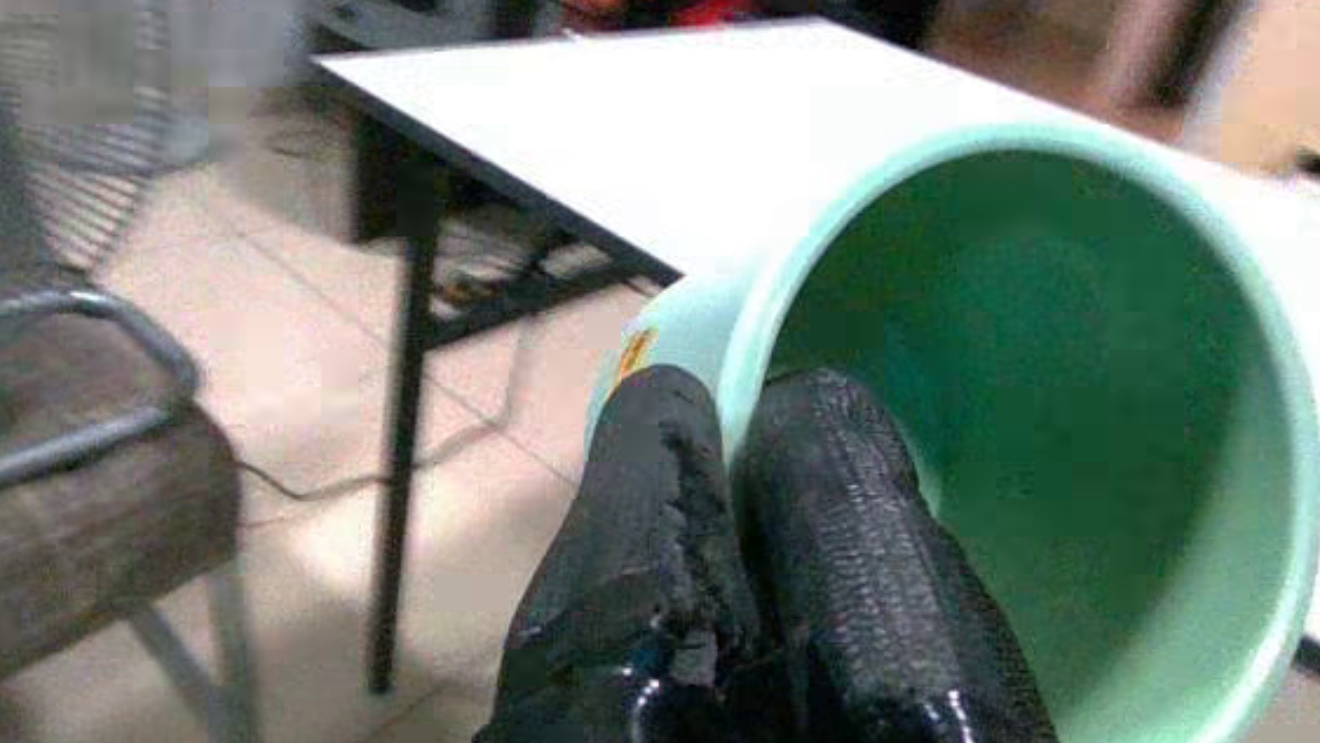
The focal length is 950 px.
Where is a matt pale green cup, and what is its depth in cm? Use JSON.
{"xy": [1072, 338], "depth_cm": 12.2}
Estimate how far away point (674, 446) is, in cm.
7.1
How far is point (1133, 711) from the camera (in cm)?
10.1
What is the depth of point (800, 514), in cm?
6.9
